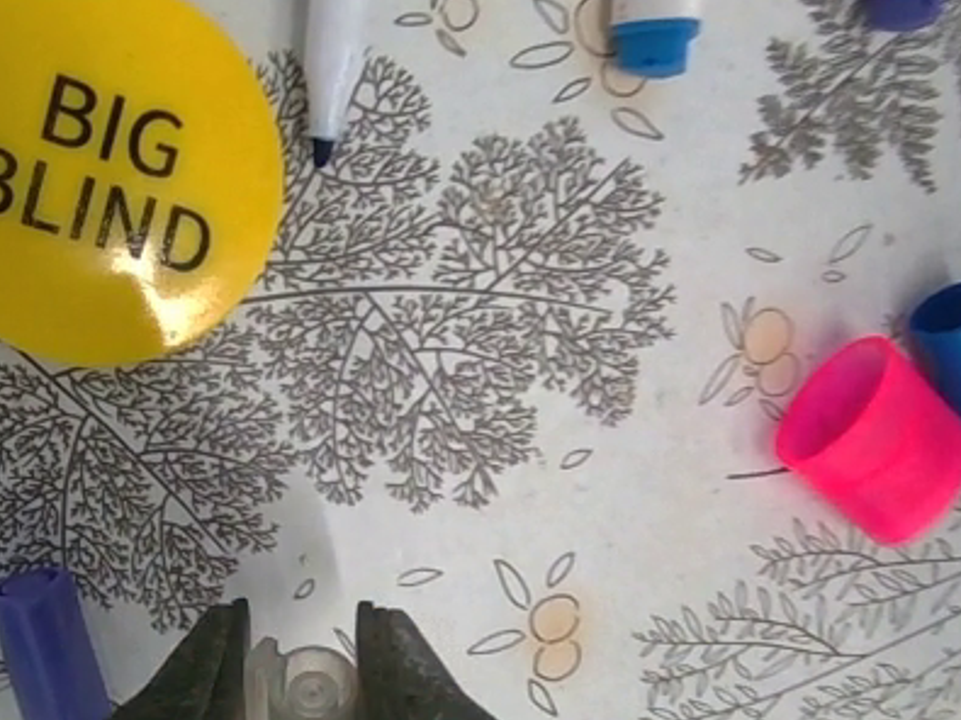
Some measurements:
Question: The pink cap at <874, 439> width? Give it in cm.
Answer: The width of the pink cap at <874, 439> is 3.3 centimeters.

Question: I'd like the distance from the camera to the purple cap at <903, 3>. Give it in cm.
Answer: The estimated depth of the purple cap at <903, 3> from the camera is 16.4 centimeters.

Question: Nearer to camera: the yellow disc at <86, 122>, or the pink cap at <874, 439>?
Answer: When the yellow disc at <86, 122> and the pink cap at <874, 439> are compared by distance to the camera, the closer is the yellow disc.

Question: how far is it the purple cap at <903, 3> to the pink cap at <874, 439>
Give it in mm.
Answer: The distance separating the purple cap at <903, 3> and the pink cap at <874, 439> is roughly 69 millimeters.

